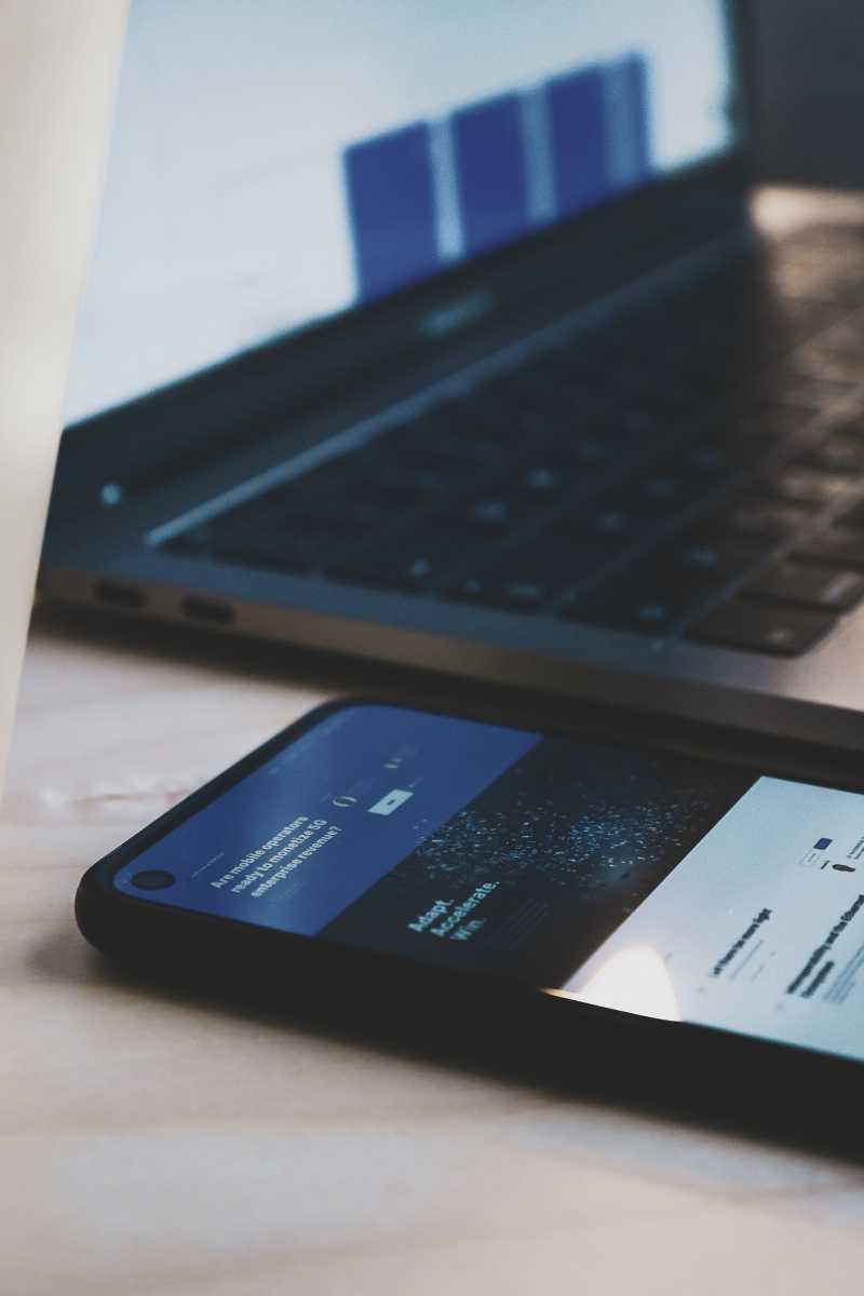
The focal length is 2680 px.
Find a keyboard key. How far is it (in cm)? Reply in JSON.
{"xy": [761, 629], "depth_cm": 33.1}
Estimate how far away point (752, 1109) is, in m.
0.27
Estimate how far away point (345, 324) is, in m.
0.43
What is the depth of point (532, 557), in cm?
35.7
